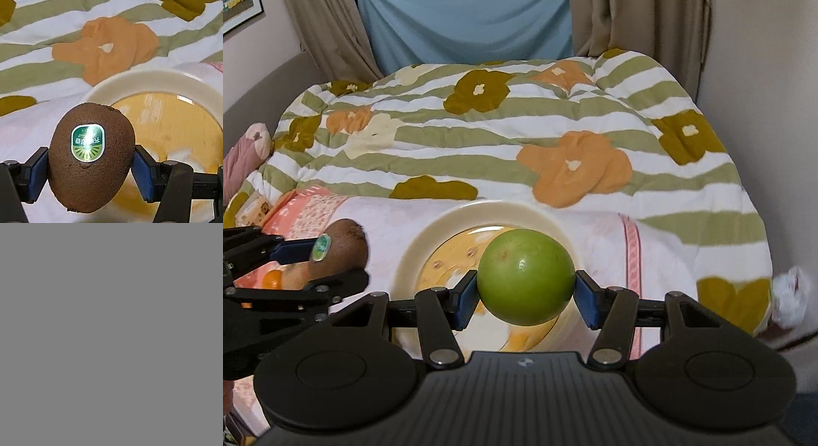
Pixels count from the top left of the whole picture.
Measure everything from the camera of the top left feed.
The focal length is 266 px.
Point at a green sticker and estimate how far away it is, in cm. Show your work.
Pixel: (87, 142)
Endpoints: (87, 124), (87, 162)
Size in the image = 162 - 124 = 38 px
Actual size ≈ 2.0 cm
Depth = focal length × actual size / size in the image = 266 × 2.0 / 38 = 14.0 cm
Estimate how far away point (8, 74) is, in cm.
65.0
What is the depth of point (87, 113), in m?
0.14
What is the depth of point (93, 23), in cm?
76.0
